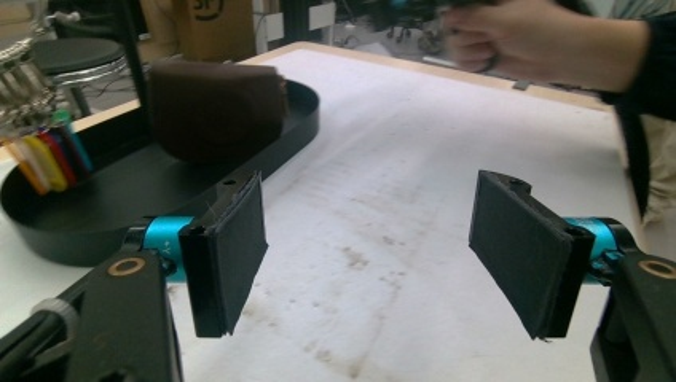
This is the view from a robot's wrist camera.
the surface at (444,174) compared to the surface at (263,21), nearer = The surface at (444,174)
nearer the camera, the surface at (35,207) or the surface at (149,32) = The surface at (35,207)
which farther the surface at (257,341) or the surface at (627,80) = The surface at (627,80)
the surface at (155,129) depth (from camera) = 282 millimeters
estimated 3D distance, the surface at (149,32) to the surface at (627,80) = 2810 millimeters
direct distance the surface at (257,341)–the surface at (155,129) = 195 millimeters
